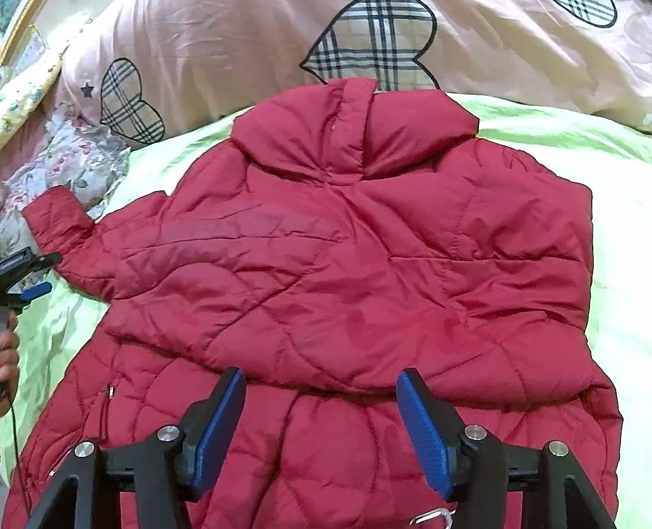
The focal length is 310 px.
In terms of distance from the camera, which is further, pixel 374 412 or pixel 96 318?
pixel 96 318

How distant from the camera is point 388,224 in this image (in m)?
0.246

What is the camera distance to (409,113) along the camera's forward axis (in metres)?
0.273

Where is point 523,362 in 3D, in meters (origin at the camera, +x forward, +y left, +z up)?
(0.145, -0.116, -0.054)

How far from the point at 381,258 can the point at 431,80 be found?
0.996 ft

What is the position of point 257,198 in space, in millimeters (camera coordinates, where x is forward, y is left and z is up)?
(298, 69, 67)

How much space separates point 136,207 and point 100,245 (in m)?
0.089

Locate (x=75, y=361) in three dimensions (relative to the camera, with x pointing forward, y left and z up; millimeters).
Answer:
(244, 281, -102)

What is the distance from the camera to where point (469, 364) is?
160mm

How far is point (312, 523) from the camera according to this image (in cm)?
12.4

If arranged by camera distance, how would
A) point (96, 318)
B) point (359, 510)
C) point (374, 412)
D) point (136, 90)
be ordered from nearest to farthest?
point (359, 510) → point (374, 412) → point (96, 318) → point (136, 90)

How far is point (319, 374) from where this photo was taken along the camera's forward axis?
0.569 feet

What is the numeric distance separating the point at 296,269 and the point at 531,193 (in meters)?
0.192

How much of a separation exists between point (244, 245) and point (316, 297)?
7.4 cm

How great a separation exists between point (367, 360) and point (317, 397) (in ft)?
0.139

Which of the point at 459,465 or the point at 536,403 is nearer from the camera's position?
the point at 459,465

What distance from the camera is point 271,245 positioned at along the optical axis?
228 millimetres

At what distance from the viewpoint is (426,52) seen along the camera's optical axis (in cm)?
32.1

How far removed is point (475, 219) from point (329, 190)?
143 millimetres

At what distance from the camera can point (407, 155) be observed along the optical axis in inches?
10.96

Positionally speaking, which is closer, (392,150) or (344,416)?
(344,416)

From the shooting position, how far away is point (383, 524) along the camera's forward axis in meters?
0.115

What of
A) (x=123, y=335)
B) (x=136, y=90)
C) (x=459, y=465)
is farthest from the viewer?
(x=136, y=90)
